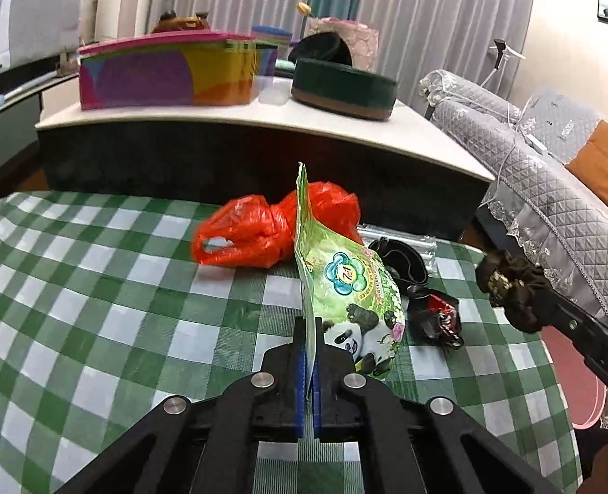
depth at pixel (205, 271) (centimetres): 23
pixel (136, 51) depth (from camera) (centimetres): 21
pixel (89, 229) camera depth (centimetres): 23
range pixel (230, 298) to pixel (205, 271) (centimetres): 4
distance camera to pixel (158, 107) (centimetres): 25
